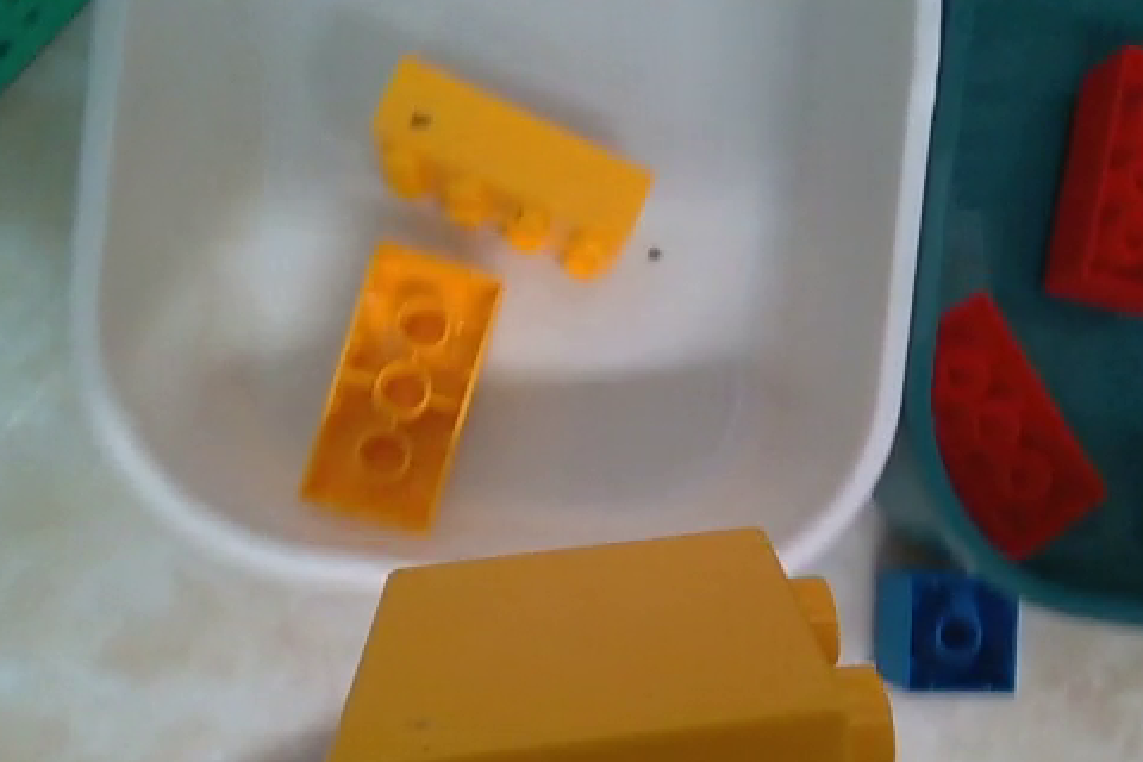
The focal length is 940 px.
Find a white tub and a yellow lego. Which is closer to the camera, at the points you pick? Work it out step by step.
White tub: at (710, 384), depth ≈ 25.4 cm
Yellow lego: at (506, 167), depth ≈ 21.5 cm
Comparison: 21.5 < 25.4
Closer to the camera: yellow lego
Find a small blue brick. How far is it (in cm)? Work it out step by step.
Location: (944, 627)
Opposite edges: (874, 629), (1014, 634)
Size in pixels = √((1014 - 874)² + (634 - 629)²) = 140 px
Real size ≈ 3.6 cm
Depth = focal length · real size / size in pixels = 940 · 3.6 / 140 = 24.2 cm
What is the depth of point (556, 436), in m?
0.248
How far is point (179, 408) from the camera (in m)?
0.193
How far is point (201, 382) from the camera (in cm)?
20.9
